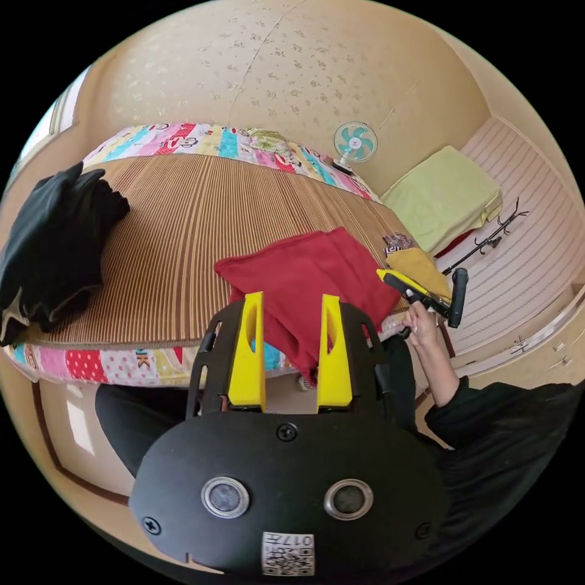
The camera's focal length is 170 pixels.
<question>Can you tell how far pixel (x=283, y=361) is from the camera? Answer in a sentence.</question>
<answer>The distance from the camera to pixel (x=283, y=361) is 13.1 inches.</answer>
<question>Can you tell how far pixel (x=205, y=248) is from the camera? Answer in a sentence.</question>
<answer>The distance from the camera to pixel (x=205, y=248) is 14.6 inches.</answer>
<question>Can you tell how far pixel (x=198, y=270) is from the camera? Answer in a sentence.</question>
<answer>The distance from the camera to pixel (x=198, y=270) is 13.3 inches.</answer>
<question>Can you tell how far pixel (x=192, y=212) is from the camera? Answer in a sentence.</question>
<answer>The distance from the camera to pixel (x=192, y=212) is 16.1 inches.</answer>
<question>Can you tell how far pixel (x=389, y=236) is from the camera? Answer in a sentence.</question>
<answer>The distance from the camera to pixel (x=389, y=236) is 34.0 inches.</answer>
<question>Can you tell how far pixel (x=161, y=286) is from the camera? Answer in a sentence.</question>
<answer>The distance from the camera to pixel (x=161, y=286) is 11.2 inches.</answer>
